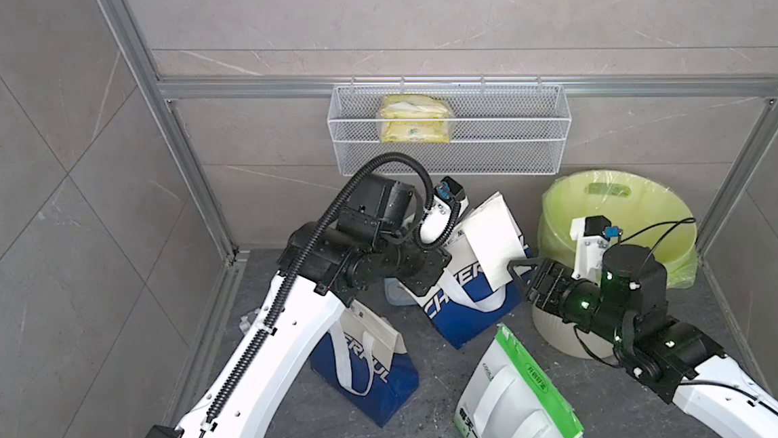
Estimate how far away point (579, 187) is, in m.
0.958
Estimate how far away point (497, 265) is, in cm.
75.1
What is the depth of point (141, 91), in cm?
91.6
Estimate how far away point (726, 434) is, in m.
0.501
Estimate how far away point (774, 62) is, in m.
0.920
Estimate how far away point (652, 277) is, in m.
0.535
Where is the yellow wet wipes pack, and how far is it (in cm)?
(404, 118), 88.8 cm
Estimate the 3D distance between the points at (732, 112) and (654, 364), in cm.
72.1
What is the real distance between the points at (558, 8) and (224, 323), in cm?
91.3
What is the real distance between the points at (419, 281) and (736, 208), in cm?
88.6
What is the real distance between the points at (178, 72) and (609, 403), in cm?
103.7
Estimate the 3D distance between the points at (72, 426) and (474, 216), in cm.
68.8
